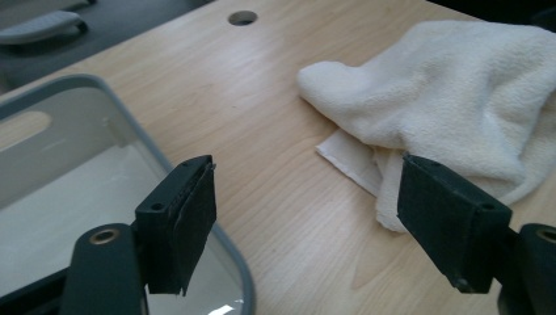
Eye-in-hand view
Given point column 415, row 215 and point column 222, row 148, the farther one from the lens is point column 222, row 148.
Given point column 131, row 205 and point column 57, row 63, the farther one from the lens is point column 57, row 63.
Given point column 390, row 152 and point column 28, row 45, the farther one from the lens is point column 28, row 45.
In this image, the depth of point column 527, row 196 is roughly 0.258 m.
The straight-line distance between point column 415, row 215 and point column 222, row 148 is 0.245 m.
